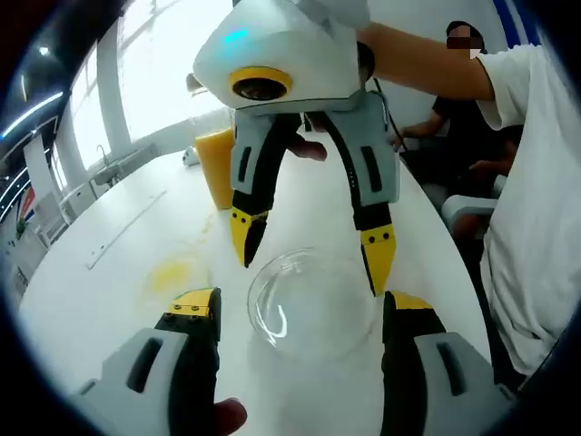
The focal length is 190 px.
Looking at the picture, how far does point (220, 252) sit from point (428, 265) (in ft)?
0.821

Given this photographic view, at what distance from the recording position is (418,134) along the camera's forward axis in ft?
2.787

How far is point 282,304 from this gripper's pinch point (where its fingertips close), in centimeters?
6.3

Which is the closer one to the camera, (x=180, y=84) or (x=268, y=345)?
(x=268, y=345)

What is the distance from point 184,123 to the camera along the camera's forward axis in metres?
1.206

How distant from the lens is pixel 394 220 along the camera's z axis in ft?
0.755

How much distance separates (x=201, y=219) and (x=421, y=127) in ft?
3.642

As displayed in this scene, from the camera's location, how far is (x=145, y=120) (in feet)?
3.974

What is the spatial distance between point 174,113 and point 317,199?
5.012 feet

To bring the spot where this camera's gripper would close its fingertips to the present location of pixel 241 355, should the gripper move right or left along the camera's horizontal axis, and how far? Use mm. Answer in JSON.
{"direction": "left", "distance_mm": 46}

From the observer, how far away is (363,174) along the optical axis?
10.3 centimetres

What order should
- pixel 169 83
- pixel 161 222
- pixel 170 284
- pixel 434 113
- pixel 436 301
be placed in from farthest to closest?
pixel 169 83 > pixel 434 113 > pixel 161 222 > pixel 170 284 > pixel 436 301

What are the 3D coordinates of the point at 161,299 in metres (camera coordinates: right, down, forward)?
(-0.165, 0.109, 0.172)

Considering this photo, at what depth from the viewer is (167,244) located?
0.832ft

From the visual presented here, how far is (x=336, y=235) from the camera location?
23.6cm

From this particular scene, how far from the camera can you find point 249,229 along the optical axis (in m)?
0.149

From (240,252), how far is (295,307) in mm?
74

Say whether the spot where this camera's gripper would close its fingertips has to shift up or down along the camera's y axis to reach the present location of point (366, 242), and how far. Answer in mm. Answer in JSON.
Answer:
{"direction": "up", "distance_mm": 30}

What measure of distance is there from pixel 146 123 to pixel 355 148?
196.7cm

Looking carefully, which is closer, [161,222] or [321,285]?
[321,285]

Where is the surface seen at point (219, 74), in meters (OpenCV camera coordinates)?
(-0.030, -0.053, 0.057)

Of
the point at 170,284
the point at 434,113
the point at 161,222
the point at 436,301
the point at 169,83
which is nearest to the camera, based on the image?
the point at 436,301

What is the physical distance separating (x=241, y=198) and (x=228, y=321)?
0.122 meters

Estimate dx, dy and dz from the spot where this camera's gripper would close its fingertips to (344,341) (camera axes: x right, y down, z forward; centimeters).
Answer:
(4.3, 6.0, 0.6)

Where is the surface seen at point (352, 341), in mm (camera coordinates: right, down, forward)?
(47, 111, 129)

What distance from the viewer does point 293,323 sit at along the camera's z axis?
0.153 metres

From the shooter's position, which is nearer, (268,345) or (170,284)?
(268,345)
